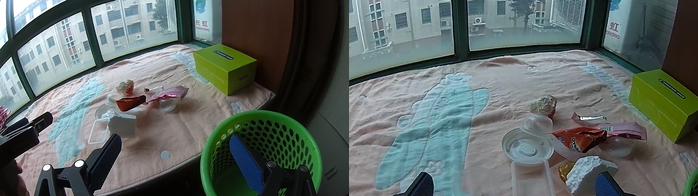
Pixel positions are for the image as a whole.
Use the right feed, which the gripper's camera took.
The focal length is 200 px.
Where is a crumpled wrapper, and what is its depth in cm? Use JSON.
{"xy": [544, 104], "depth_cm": 41.4}
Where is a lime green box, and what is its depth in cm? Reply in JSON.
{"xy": [665, 103], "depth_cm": 38.5}
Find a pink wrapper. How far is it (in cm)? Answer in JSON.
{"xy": [626, 131], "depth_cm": 34.3}
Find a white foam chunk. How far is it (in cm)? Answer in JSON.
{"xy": [589, 176], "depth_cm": 23.4}
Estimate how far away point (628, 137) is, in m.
0.335
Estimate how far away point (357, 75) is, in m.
0.598
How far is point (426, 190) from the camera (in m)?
0.098
